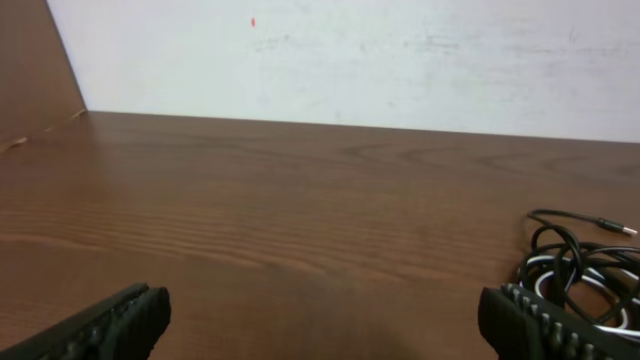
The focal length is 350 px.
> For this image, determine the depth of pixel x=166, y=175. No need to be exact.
47 centimetres
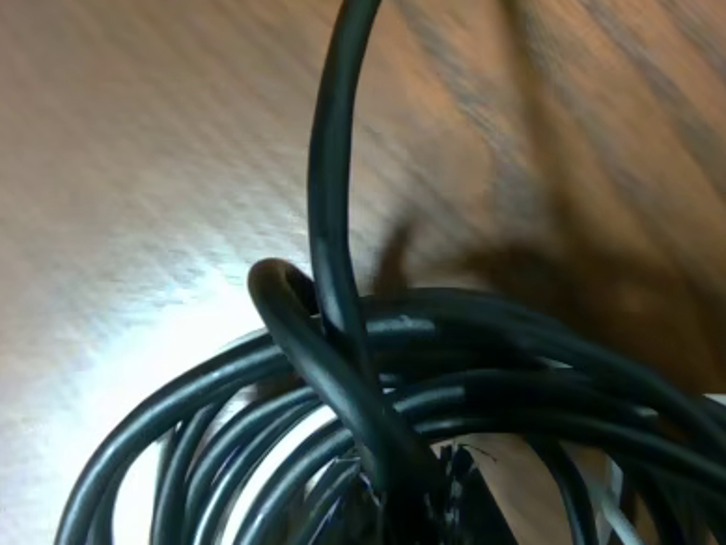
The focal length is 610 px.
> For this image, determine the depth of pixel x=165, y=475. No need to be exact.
11 centimetres
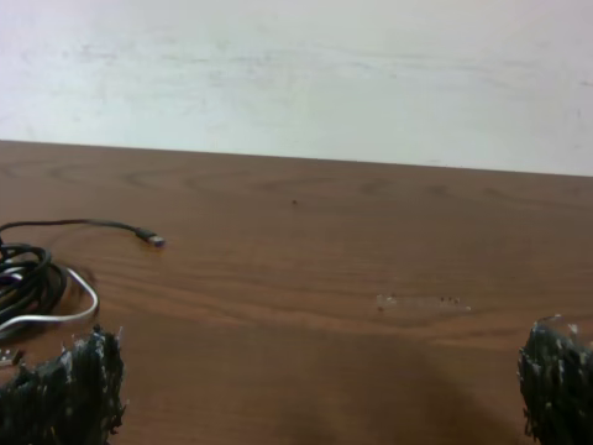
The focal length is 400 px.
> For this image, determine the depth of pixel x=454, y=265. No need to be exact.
39 centimetres
